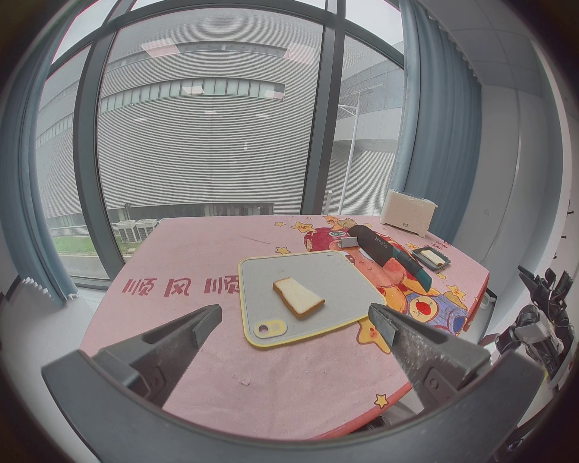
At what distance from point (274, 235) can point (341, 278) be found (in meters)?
0.238

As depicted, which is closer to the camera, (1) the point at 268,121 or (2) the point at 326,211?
(1) the point at 268,121

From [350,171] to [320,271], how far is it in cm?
89.4

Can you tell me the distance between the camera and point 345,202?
1.106 metres

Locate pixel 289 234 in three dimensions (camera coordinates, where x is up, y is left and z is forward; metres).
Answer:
(-0.015, 0.000, 0.486)

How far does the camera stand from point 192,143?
2.320 ft

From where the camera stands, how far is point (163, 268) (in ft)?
0.907

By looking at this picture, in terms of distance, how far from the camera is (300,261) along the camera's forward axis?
0.360 meters

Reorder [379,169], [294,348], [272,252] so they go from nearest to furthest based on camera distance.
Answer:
[294,348]
[272,252]
[379,169]

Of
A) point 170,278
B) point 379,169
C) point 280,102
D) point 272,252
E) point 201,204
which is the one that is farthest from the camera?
point 379,169

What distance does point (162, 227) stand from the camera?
0.440m

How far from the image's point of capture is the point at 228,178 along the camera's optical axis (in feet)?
2.789

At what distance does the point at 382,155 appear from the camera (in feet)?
3.296

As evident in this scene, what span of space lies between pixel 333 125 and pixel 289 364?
3.303ft

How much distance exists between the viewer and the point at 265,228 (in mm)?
512

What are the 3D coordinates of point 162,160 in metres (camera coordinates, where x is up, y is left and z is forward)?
(0.382, 0.698, 0.690)

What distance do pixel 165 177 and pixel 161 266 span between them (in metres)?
0.729

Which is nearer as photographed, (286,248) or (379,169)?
(286,248)

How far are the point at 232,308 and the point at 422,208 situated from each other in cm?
79.4

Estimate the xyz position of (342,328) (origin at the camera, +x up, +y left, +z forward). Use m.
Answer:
(-0.151, -0.081, 0.214)

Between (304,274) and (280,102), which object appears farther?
(280,102)

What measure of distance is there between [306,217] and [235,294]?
456 millimetres

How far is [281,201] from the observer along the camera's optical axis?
3.291 ft
